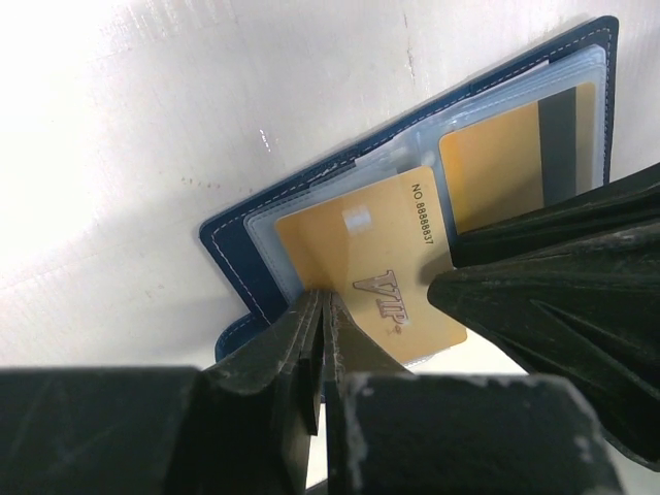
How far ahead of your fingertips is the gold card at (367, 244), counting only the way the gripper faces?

1.0 cm along the approach axis.

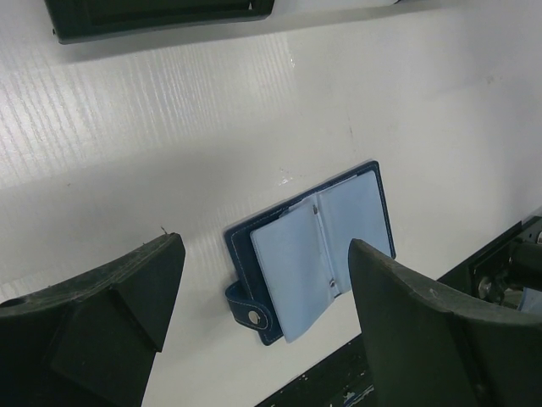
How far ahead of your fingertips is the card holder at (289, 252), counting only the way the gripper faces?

5.0 cm along the approach axis.

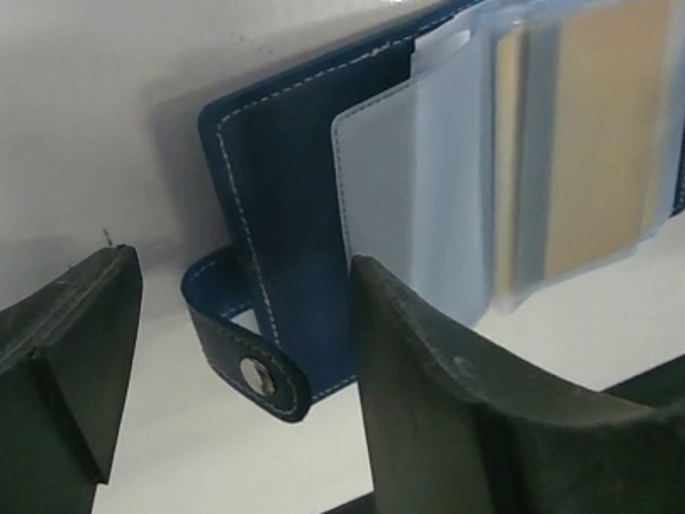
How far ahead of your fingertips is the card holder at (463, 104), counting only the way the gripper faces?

4.4 cm along the approach axis.

